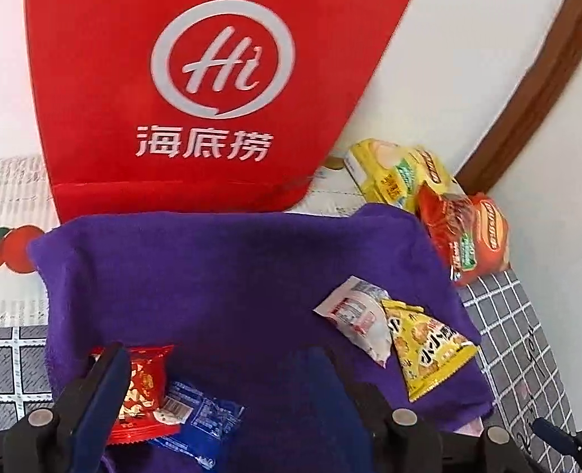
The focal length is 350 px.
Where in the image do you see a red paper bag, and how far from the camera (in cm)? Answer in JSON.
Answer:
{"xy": [195, 55], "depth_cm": 16.9}

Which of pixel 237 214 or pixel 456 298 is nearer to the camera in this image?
pixel 237 214

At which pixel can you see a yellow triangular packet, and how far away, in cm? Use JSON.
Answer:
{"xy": [425, 353], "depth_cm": 25.9}

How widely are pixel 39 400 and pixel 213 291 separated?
150mm

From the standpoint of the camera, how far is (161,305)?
0.230 meters

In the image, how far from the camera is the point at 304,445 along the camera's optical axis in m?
0.208

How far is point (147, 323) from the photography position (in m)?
0.218

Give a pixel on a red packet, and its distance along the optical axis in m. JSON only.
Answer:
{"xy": [144, 393], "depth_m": 0.162}

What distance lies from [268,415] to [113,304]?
133 mm

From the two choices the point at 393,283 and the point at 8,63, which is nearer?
the point at 8,63

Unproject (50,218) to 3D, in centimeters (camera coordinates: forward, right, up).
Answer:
(24.2, -20.1, 1.8)

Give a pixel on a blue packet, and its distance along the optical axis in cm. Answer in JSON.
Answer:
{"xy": [200, 421], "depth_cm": 17.8}

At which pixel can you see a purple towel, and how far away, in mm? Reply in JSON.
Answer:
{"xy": [228, 275], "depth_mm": 265}

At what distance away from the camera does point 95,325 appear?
19.4cm

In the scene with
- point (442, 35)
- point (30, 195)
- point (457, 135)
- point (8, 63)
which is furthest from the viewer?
point (457, 135)

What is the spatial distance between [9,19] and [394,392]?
0.444 m

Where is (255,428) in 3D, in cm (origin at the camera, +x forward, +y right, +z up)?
(20.3, -1.9, -12.6)

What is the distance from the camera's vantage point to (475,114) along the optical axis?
520 millimetres

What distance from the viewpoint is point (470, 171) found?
24.84 inches

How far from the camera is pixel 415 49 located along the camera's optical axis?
1.206ft

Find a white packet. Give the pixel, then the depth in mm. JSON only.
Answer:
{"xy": [358, 320], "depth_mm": 271}

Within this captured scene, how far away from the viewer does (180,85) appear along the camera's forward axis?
18.4 cm

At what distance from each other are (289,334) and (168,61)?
0.676ft
